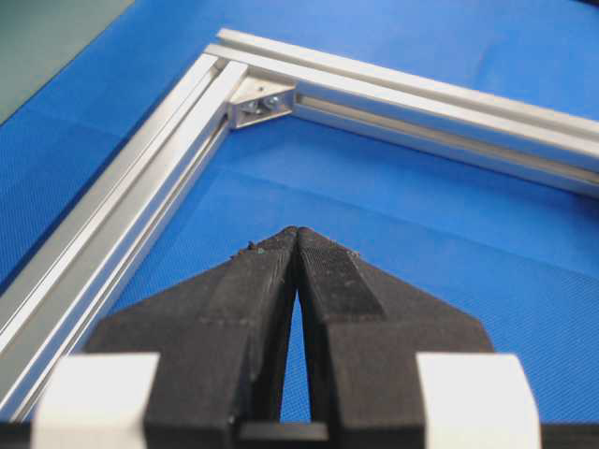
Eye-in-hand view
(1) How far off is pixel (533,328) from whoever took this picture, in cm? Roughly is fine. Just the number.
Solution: 26
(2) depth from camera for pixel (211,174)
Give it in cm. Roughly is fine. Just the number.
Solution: 32
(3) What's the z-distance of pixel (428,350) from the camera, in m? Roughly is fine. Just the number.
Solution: 0.07
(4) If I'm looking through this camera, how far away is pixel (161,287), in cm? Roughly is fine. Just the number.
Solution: 27
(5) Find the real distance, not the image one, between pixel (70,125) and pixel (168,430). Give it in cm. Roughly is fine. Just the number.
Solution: 31
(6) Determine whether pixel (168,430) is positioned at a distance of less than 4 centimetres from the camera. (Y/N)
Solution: N
